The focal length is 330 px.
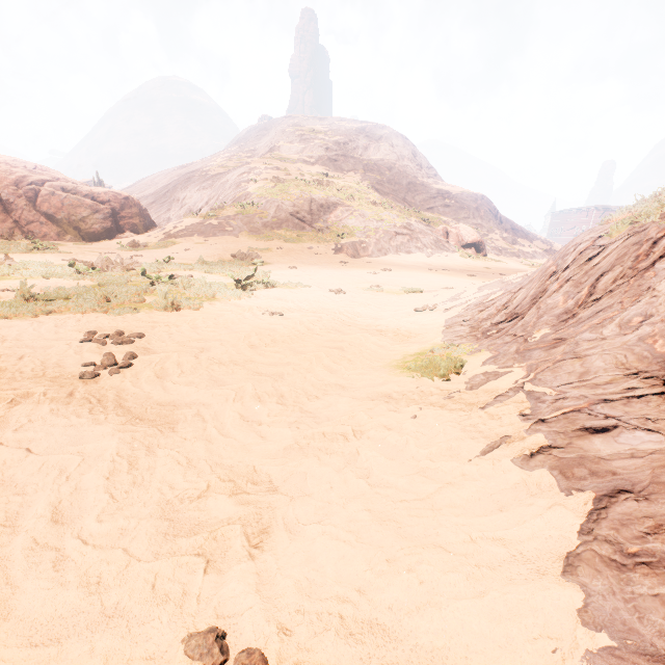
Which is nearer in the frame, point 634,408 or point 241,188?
point 634,408

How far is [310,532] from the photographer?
174cm

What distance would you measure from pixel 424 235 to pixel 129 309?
2750 centimetres

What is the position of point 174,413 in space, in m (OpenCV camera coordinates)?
(-1.46, 0.74, 3.06)

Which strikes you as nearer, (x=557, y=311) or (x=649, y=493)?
(x=649, y=493)

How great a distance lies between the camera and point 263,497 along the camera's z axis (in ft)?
6.75

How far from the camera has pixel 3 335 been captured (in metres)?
4.68

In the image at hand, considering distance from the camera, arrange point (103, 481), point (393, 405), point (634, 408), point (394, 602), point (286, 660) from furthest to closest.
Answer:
point (393, 405), point (103, 481), point (634, 408), point (394, 602), point (286, 660)

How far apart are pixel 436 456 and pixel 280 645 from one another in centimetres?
131

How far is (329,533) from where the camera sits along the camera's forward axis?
1.71 meters

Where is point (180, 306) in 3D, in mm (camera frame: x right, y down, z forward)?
(-3049, -531, 6660)

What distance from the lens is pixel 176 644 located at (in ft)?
4.31

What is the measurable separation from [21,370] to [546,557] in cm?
495

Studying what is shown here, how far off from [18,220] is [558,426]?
27.4 m

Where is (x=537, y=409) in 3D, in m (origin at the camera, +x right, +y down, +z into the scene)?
(1.44, 0.54, 2.34)

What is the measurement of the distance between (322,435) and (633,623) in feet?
6.25

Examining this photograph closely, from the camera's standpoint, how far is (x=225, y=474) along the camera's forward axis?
2.28 m

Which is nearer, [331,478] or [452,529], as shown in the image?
[452,529]

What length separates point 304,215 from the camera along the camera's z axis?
25688 mm

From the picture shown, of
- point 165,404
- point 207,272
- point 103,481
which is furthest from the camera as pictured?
point 207,272

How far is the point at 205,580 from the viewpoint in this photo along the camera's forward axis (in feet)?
5.13

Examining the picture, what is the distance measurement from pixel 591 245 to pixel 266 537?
5.00 metres

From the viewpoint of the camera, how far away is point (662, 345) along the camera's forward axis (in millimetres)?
2416
